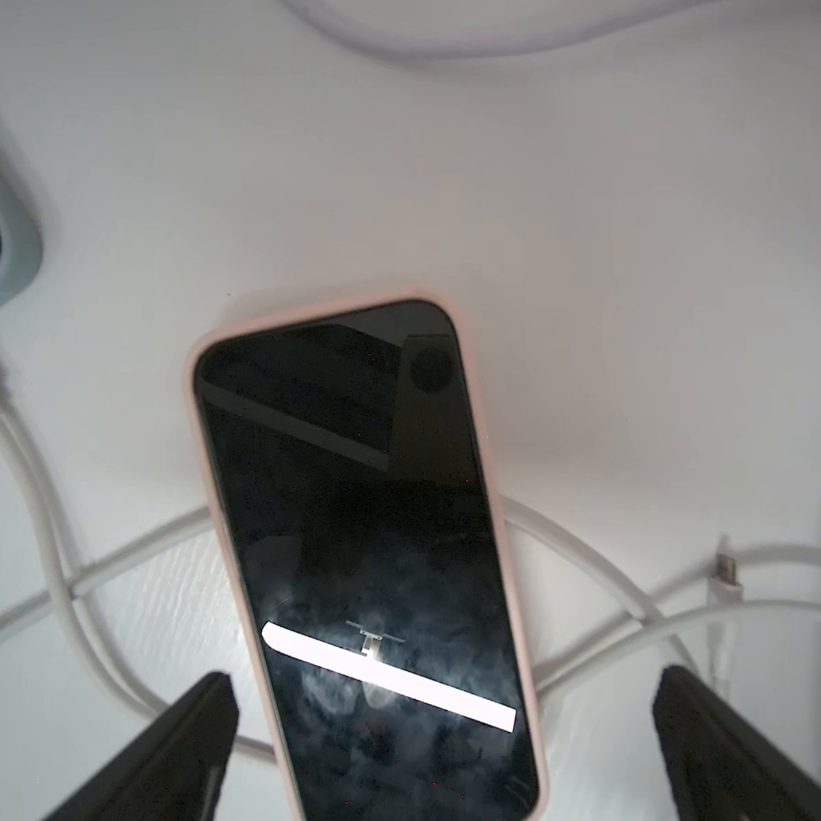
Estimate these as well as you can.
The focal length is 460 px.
<question>What is the distance that the fingertips are from the pink-cased phone at (x=344, y=306)? Roughly is fine.</question>
<answer>0.09 meters</answer>
